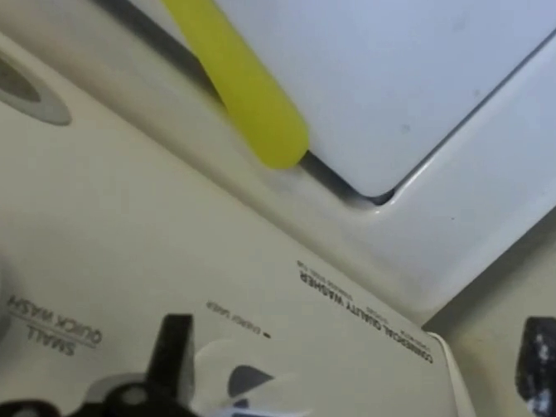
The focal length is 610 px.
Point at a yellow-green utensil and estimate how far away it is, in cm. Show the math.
Pixel: (263, 112)
Edges: (207, 75), (248, 46)
Size in the image = √((248 - 207)² + (75 - 46)²) = 50 px
True size ≈ 1.8 cm
Distance = focal length × true size / size in the image = 610 × 1.8 / 50 = 22.0 cm
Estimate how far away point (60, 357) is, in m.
0.15
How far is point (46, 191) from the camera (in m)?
0.16
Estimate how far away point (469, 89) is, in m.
0.26
